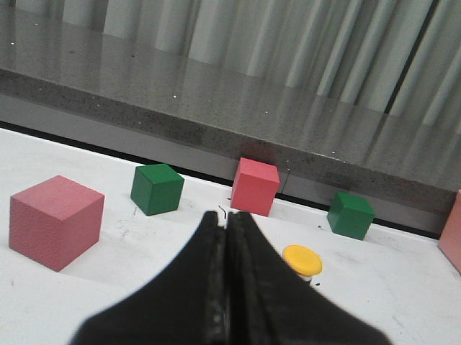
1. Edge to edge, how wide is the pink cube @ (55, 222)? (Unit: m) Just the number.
0.094
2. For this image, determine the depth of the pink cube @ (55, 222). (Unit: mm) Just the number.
317
